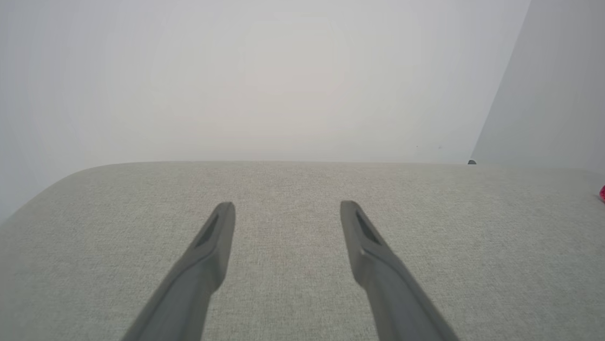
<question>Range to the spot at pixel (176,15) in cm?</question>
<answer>54.3 cm</answer>
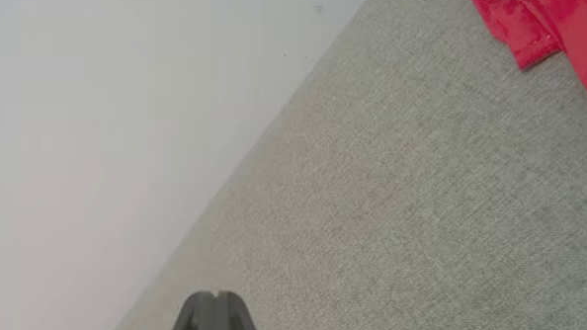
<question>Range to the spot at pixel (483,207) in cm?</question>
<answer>20.0 cm</answer>
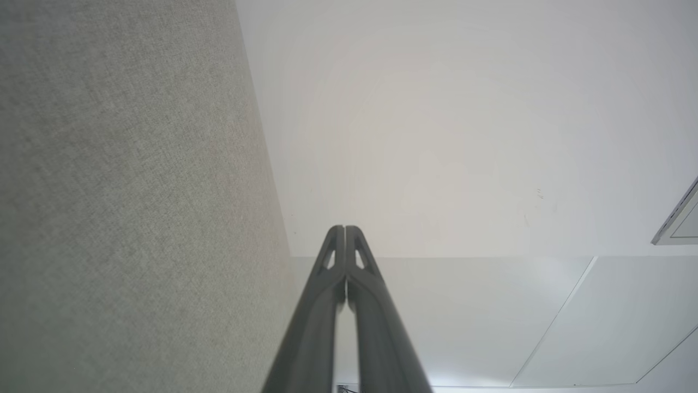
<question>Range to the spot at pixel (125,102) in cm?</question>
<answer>14.9 cm</answer>
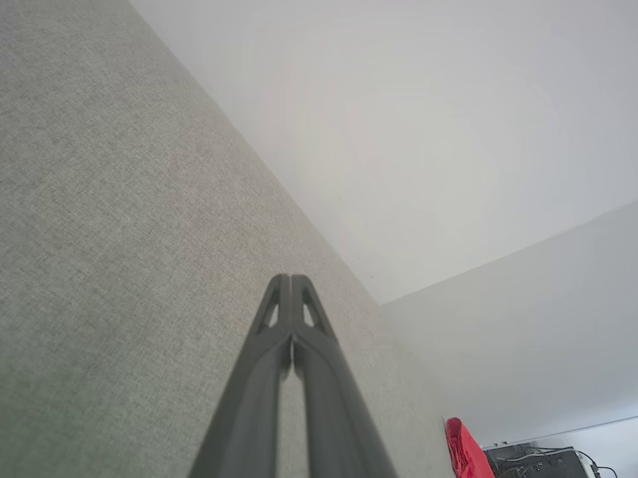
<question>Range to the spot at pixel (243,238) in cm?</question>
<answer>29.0 cm</answer>
